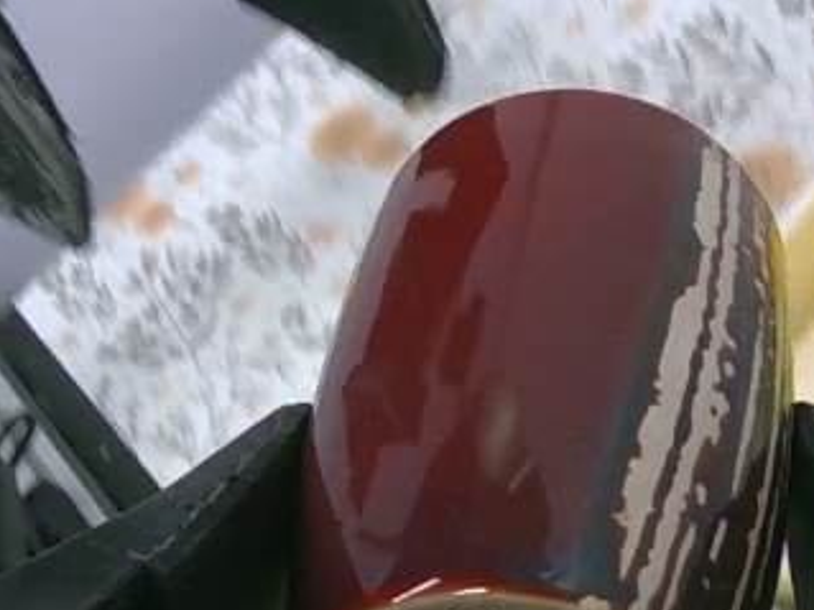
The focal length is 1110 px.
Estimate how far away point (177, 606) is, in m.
0.09
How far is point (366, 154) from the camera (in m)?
0.69
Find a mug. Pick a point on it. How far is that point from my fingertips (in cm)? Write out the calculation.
Where the fingertips would meet: at (550, 432), depth ~ 14.9 cm
Mug: at (542, 511), depth ~ 10.4 cm
Forward = object depth - fingertip depth = 10.4 - 14.9 = -4.5 cm
Right of the fingertips ~ -0.1 cm
Down from the fingertips ~ 0.2 cm
Straight-line distance = sqrt(forward**2 + right**2 + down**2) = sqrt((-4.5)**2 + (-0.1)**2 + 0.2**2) = 4.5 cm
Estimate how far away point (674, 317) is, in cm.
12.1
